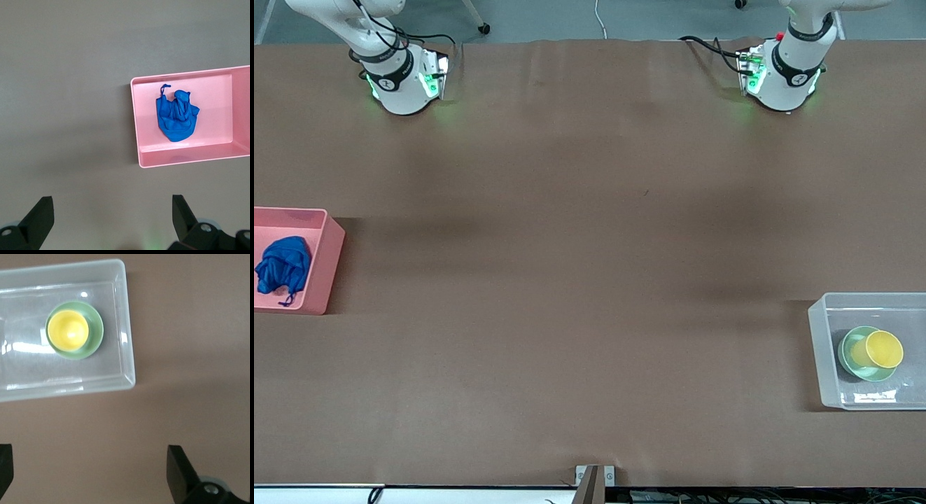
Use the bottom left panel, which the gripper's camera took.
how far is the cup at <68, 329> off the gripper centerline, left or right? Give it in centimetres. Left: 6.2 cm
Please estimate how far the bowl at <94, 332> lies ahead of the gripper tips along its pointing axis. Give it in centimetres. 37.9 cm
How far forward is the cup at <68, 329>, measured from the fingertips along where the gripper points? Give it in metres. 0.346 m
